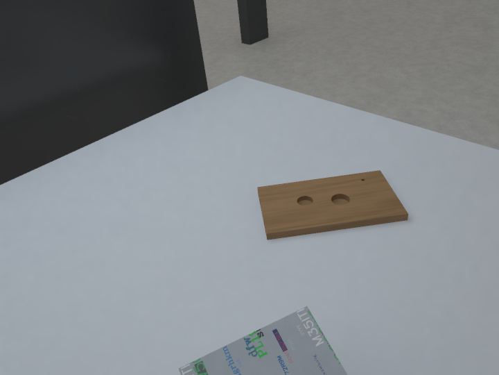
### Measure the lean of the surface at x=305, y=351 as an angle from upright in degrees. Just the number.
71

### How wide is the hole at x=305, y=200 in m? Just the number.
0.018

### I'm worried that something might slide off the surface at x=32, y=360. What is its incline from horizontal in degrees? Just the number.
0

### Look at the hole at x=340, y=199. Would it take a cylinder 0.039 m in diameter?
no

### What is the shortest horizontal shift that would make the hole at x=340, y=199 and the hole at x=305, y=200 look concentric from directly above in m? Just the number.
0.040

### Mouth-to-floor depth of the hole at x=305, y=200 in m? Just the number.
0.006

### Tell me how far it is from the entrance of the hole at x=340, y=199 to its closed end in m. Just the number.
0.007

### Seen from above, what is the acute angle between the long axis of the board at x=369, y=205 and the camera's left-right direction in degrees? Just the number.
6

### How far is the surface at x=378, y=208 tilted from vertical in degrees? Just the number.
90

